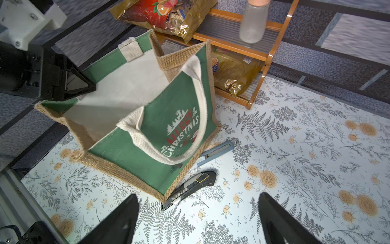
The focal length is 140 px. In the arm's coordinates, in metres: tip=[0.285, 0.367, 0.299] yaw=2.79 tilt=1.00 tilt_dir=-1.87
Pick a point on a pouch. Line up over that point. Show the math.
Pouch: pixel (126, 152)
Spot straight below the gripper: (206, 207)
Gap right in the image: about -0.100 m
Gap up in the image: about 0.055 m
Image right, in the arm's axes = (cos(yaw), sin(yaw)) = (cos(2.79), sin(2.79)) = (-0.939, 0.344)
Image up, in the arm's axes = (-sin(yaw), cos(yaw)) = (-0.344, -0.939)
Move = gap right * image right + gap up * image up = -0.100 * (-0.939, 0.344) + 0.055 * (-0.344, -0.939) = (0.075, -0.086) m
Goal = tip + move = (0.285, 0.367) + (0.075, -0.086) = (0.360, 0.281) m
Distance to move = sqrt(0.075^2 + (-0.086)^2) = 0.114 m
Lined up before moving (within 0.02 m)? 0.114 >= 0.02, so no
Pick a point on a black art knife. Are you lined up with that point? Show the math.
Black art knife: pixel (191, 186)
Spot straight below the gripper: (206, 207)
Gap right in the image: about -0.036 m
Gap up in the image: about 0.041 m
Image right, in the arm's axes = (cos(yaw), sin(yaw)) = (cos(2.79), sin(2.79)) = (-0.939, 0.344)
Image up, in the arm's axes = (-sin(yaw), cos(yaw)) = (-0.344, -0.939)
Move = gap right * image right + gap up * image up = -0.036 * (-0.939, 0.344) + 0.041 * (-0.344, -0.939) = (0.020, -0.051) m
Goal = tip + move = (0.285, 0.367) + (0.020, -0.051) = (0.305, 0.316) m
Distance to move = sqrt(0.020^2 + (-0.051)^2) = 0.055 m
Lined up (within 0.02 m)? 0.055 >= 0.02, so no
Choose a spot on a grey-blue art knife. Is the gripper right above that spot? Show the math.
Grey-blue art knife: pixel (215, 153)
Spot straight below the gripper: (206, 207)
Gap right in the image: about 0.027 m
Gap up in the image: about 0.125 m
Image right, in the arm's axes = (cos(yaw), sin(yaw)) = (cos(2.79), sin(2.79)) = (-0.939, 0.344)
Image up, in the arm's axes = (-sin(yaw), cos(yaw)) = (-0.344, -0.939)
Move = gap right * image right + gap up * image up = 0.027 * (-0.939, 0.344) + 0.125 * (-0.344, -0.939) = (-0.068, -0.108) m
Goal = tip + move = (0.285, 0.367) + (-0.068, -0.108) = (0.217, 0.259) m
Distance to move = sqrt((-0.068)^2 + (-0.108)^2) = 0.128 m
Lined up (within 0.02 m)? 0.128 >= 0.02, so no
